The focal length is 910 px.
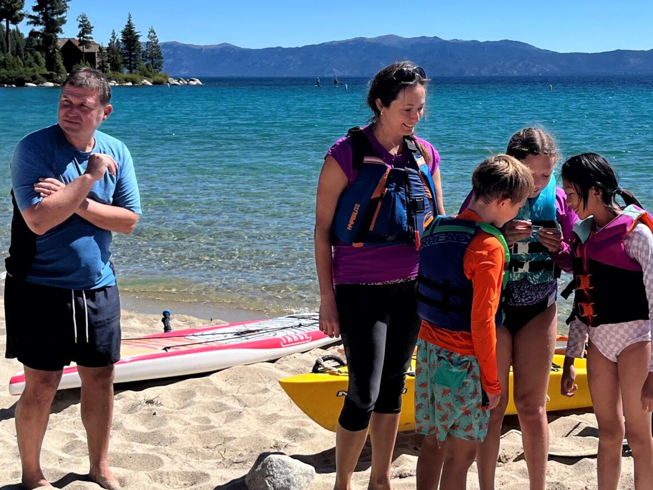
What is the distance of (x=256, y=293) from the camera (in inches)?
414

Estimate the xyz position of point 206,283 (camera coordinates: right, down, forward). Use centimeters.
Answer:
(-142, 46, 1113)

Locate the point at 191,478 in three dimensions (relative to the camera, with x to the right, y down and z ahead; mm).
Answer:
(-696, 1223, 4896)

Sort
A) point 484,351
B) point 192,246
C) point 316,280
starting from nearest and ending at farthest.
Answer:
point 484,351 → point 316,280 → point 192,246

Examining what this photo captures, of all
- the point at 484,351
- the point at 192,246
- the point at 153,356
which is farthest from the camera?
the point at 192,246

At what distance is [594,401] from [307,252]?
8.76 meters

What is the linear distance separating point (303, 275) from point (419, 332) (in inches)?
295

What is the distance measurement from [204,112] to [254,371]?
55.7m

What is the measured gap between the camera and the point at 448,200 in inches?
701

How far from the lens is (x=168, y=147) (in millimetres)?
32217

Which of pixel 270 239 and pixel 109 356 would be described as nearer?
pixel 109 356

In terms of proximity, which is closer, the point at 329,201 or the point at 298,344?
the point at 329,201

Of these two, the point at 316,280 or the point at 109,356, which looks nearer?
the point at 109,356

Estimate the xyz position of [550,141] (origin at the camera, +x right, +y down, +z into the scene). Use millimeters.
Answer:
(1009, -464, 3981)

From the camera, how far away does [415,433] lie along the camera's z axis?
575 centimetres

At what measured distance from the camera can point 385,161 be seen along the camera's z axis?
155 inches

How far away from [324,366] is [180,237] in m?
8.37

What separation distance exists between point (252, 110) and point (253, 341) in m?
57.6

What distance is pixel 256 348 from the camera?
23.0ft

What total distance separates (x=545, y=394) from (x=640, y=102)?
73424mm

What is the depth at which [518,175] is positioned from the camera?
3.45 metres

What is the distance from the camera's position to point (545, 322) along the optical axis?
12.7ft

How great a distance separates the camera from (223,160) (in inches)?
1031
